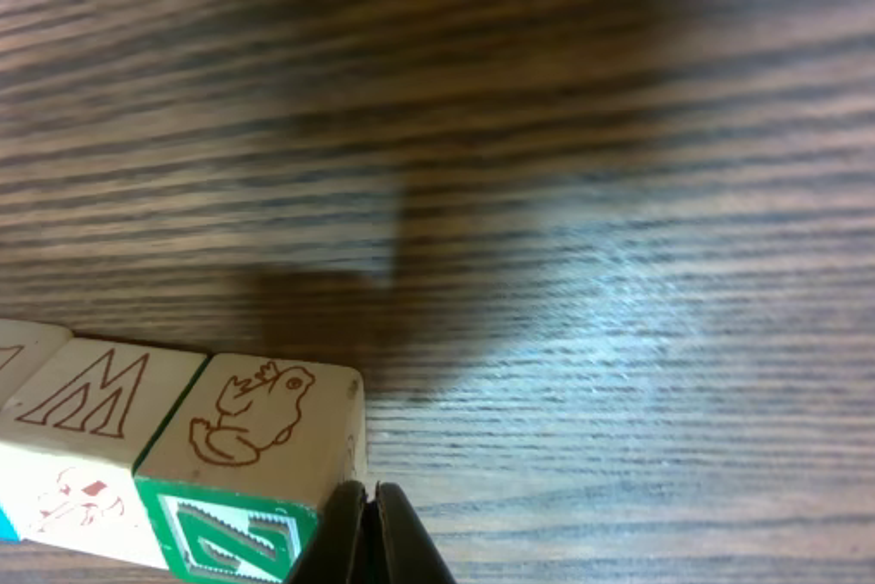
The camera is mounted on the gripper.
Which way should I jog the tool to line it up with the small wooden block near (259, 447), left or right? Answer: left
